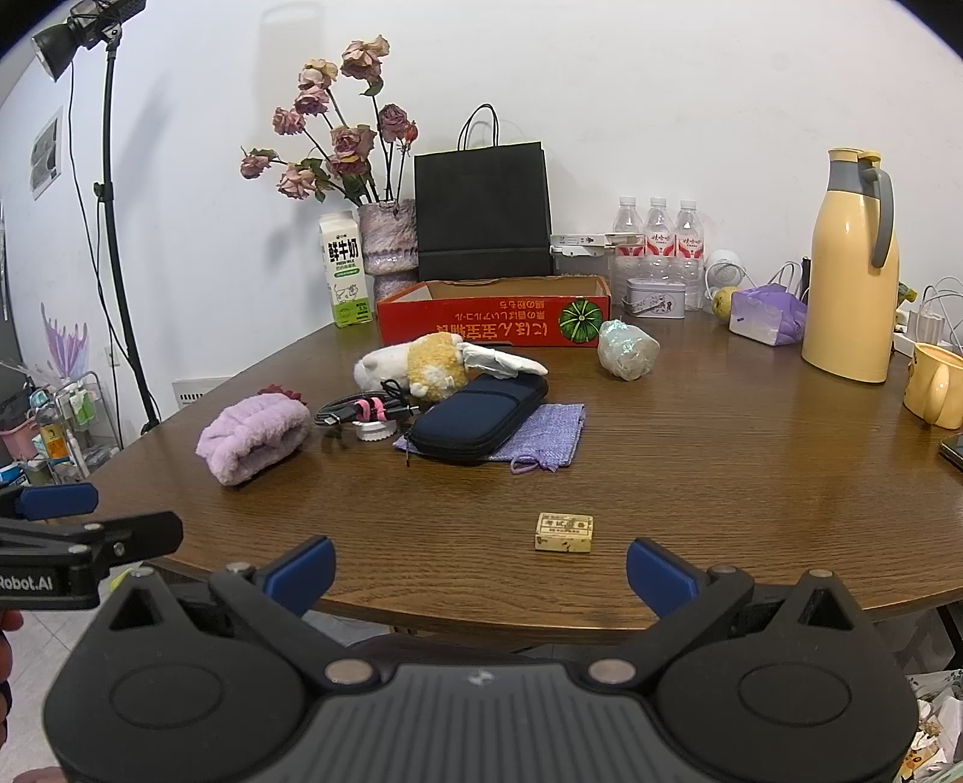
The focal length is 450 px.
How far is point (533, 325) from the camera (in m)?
0.578
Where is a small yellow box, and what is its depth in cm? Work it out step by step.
Pixel: (563, 532)
Edge pixels: (535, 531), (592, 535)
Size in the image = sqrt((592 - 535)^2 + (535 - 531)^2) = 57 px
True size: about 3.1 cm
Distance from the camera = focal length * true size / size in the image = 450 * 3.1 / 57 = 24.5 cm
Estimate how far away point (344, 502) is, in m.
0.296
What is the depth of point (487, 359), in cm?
37.8
